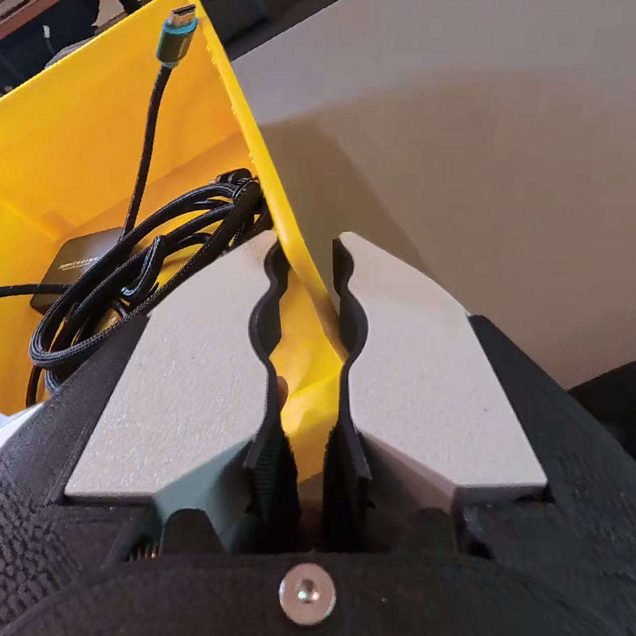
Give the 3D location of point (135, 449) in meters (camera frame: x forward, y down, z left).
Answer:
(0.071, 0.019, 0.027)

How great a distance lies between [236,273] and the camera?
0.11m

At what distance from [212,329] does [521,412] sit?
0.06 m

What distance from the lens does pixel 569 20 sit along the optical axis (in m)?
0.26

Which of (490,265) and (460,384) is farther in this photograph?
(490,265)

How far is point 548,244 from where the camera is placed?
19.4 centimetres

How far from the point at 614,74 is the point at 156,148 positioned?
0.29 m

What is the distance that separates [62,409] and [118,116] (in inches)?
11.68

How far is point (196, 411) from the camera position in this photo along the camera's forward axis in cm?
7.6

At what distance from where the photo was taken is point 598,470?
0.07 m

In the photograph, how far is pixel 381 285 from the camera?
0.338 feet

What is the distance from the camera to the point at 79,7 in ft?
4.72

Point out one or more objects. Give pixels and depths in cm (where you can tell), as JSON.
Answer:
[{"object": "teal plug", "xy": [175, 36], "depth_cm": 22.6}, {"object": "grey table", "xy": [598, 89], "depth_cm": 22.7}, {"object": "yellow bin", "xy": [48, 162], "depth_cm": 31.6}, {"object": "flat black switch box", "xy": [81, 261]}]

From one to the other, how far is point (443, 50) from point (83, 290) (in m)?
0.27

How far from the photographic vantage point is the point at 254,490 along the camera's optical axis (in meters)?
0.08

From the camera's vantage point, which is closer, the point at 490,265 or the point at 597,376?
the point at 597,376

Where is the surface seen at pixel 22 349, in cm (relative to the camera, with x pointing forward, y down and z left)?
(28.2, 1.6, 18.0)
